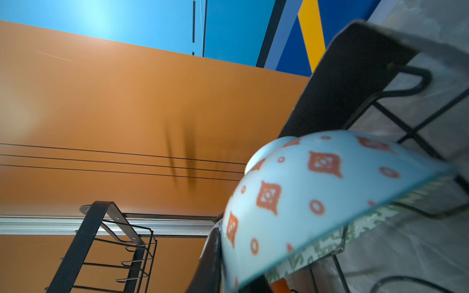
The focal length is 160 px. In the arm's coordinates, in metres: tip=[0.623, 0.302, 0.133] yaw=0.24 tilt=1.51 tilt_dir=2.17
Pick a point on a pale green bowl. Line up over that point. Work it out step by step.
Pale green bowl: pixel (304, 198)
Going straight down, the gripper lands at: (389, 242)
Gap right in the picture ≈ 0.055 m (measured in the arm's xy plane; from this camera angle, the point appears left of the landing spot)
Gap up in the picture ≈ -0.002 m
Picture right, in the arm's axes = (cos(yaw), sin(yaw)) = (cos(0.24), sin(0.24)) = (0.971, 0.238)
Picture up, in the arm's axes = (-sin(yaw), cos(yaw)) = (-0.238, 0.971)
Move = gap right × picture right + gap up × picture up = 0.055 × (0.971, 0.238) + (-0.002) × (-0.238, 0.971) = (0.054, 0.011) m
New position = tip + move = (0.623, 0.302) + (0.054, 0.011) = (0.677, 0.313) m
Length of the move = √(0.054² + 0.011²) = 0.055 m
Lined up already (within 0.02 m)? 0.055 ≥ 0.02, so no
